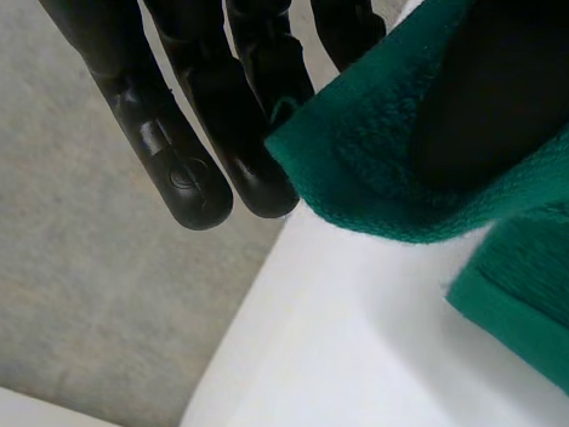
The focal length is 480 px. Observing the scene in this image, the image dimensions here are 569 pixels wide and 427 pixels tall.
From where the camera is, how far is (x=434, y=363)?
19.2 centimetres

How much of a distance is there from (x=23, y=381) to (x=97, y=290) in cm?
12.4

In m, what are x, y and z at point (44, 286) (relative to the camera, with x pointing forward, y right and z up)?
(0.510, -0.247, -0.076)

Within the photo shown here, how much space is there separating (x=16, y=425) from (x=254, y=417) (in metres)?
0.262

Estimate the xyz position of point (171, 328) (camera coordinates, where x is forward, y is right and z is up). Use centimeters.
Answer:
(54.1, -12.5, -12.8)

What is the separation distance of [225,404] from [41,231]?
256 mm

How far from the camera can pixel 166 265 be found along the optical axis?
529 mm

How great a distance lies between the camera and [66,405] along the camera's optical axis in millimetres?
533

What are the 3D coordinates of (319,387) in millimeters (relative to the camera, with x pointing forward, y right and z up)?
(275, 21, -102)

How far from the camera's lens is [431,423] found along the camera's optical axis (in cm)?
17.7

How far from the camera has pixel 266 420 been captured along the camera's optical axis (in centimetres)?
32.6

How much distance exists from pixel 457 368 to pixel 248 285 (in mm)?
385

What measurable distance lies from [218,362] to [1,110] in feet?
1.075

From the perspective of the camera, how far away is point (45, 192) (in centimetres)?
49.6

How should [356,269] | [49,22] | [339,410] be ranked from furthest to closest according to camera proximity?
[49,22] → [356,269] → [339,410]

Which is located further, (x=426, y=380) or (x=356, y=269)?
(x=356, y=269)

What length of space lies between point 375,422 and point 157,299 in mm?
369

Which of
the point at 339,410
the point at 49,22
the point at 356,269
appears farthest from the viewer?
the point at 49,22

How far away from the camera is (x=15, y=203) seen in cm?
49.3

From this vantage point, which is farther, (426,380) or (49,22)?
(49,22)

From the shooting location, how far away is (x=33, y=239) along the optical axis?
0.501 m

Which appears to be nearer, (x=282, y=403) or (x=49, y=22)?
(x=282, y=403)

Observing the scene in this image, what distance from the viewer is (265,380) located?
0.363m
